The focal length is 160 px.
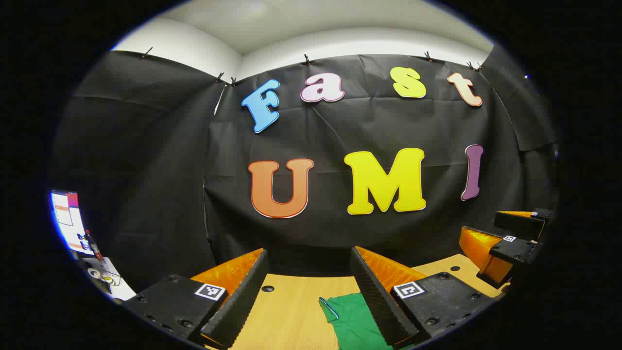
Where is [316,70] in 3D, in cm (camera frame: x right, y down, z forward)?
(2.6, -59.5, 59.5)

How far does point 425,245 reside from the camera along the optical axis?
1.576ft

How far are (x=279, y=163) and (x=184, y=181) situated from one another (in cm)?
43.2

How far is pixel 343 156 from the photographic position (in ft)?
1.892

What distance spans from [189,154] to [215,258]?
59.5 cm

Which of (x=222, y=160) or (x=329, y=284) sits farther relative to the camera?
(x=222, y=160)

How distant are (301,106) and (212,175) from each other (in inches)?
21.23

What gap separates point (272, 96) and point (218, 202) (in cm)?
61.4

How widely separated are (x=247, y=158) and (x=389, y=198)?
61.6 cm

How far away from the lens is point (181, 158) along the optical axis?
0.476 meters

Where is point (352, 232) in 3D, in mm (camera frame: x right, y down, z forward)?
(159, 244, 540)

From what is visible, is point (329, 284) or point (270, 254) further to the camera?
point (270, 254)

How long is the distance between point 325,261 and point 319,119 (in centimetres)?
67.4

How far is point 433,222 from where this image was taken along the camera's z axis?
1.545 feet

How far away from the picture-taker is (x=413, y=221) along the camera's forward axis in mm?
491

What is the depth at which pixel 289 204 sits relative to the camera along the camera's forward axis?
60.3cm

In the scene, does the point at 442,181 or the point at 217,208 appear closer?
the point at 442,181

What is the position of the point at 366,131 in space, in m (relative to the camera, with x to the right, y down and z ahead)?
(0.218, -0.199, 0.553)

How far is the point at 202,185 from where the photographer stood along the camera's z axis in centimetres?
59.2

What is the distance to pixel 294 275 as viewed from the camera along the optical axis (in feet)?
1.868

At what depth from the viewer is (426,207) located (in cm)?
47.9
